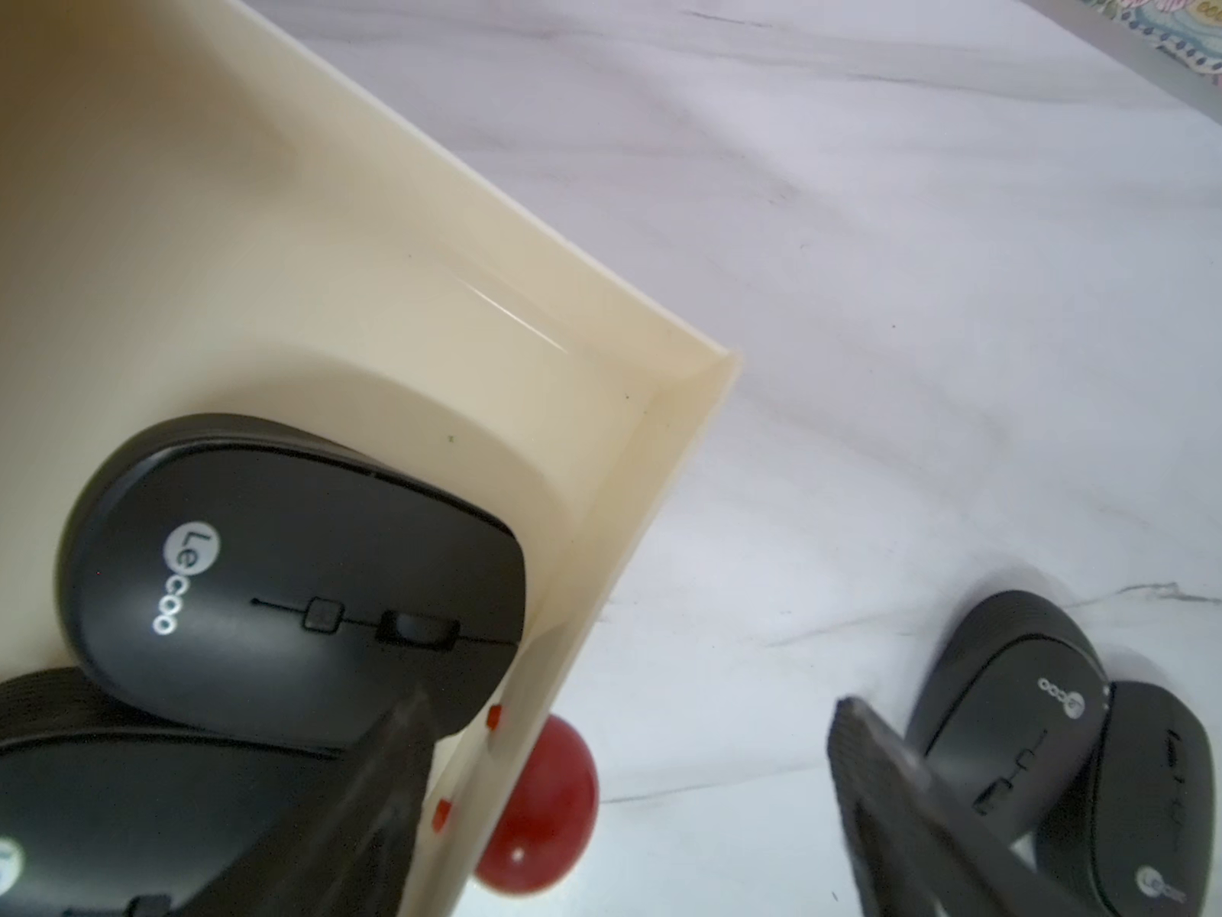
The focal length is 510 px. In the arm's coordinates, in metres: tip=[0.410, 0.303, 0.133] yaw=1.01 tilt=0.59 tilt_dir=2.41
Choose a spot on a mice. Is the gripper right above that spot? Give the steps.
Mice: at (1123, 842)
Spot straight below the gripper: (602, 607)
Offset right in the image ≈ 0.203 m
Offset up in the image ≈ -0.083 m
Image right, in the arm's axes = (cos(yaw), sin(yaw)) = (cos(1.01), sin(1.01)) = (0.532, 0.847)
Image up, in the arm's axes = (-sin(yaw), cos(yaw)) = (-0.847, 0.532)
Move = offset right × image right + offset up × image up = 0.203 × (0.532, 0.847) + (-0.083) × (-0.847, 0.532) = (0.178, 0.128) m
New position = tip + move = (0.410, 0.303) + (0.178, 0.128) = (0.588, 0.431) m
Length of the move = √(0.178² + 0.128²) = 0.219 m
Lined up (within 0.02 m)? 0.219 ≥ 0.02, so no
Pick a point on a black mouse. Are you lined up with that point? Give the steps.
Black mouse: at (1010, 704)
Spot straight below the gripper: (602, 607)
Offset right in the image ≈ 0.159 m
Offset up in the image ≈ -0.033 m
Image right, in the arm's axes = (cos(yaw), sin(yaw)) = (cos(1.01), sin(1.01)) = (0.532, 0.847)
Image up, in the arm's axes = (-sin(yaw), cos(yaw)) = (-0.847, 0.532)
Move = offset right × image right + offset up × image up = 0.159 × (0.532, 0.847) + (-0.033) × (-0.847, 0.532) = (0.113, 0.117) m
New position = tip + move = (0.410, 0.303) + (0.113, 0.117) = (0.523, 0.420) m
Length of the move = √(0.113² + 0.117²) = 0.163 m
Lined up (within 0.02 m)? 0.163 ≥ 0.02, so no
